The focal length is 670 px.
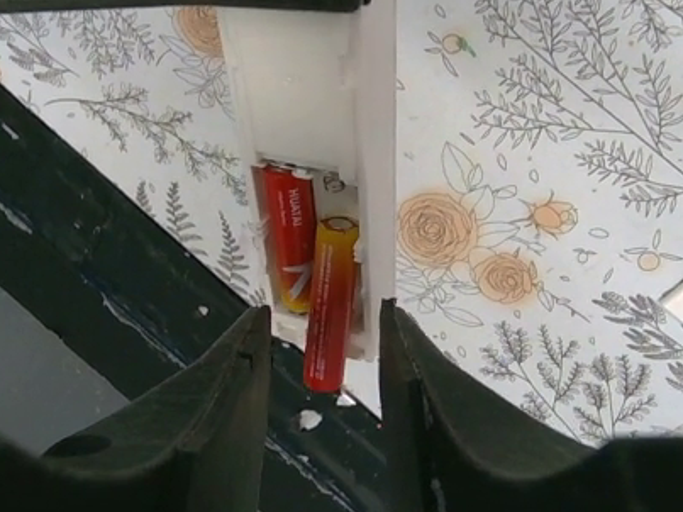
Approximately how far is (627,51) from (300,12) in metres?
0.201

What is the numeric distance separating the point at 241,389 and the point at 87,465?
0.038 m

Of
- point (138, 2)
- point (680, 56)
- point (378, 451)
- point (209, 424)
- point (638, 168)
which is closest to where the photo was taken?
point (209, 424)

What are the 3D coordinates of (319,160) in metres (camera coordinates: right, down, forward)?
(-0.005, -0.019, 0.134)

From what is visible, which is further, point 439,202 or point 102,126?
point 102,126

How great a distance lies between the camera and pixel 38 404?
1.523 ft

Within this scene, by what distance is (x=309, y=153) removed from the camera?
134 millimetres

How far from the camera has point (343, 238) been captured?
0.485ft

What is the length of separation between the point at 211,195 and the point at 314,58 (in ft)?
0.788

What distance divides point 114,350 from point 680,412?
12.70 inches

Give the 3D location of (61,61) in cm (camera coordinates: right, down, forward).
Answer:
(-14.6, -10.1, 34.0)

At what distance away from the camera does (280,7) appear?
10.7cm

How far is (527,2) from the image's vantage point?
0.270 m

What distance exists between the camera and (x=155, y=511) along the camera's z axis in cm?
5.4

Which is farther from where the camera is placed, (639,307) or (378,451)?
(378,451)

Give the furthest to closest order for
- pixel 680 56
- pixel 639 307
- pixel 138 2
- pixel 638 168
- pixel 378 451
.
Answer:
pixel 378 451
pixel 639 307
pixel 638 168
pixel 680 56
pixel 138 2

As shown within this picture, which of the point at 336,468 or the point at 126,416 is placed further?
the point at 336,468

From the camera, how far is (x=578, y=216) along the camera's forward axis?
0.302 m

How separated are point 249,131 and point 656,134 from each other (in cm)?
20.9

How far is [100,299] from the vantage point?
1.325 feet

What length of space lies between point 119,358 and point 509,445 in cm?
38.3

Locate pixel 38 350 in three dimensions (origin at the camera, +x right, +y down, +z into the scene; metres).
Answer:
(-0.202, 0.062, 0.440)

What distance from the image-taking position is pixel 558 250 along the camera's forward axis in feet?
1.021
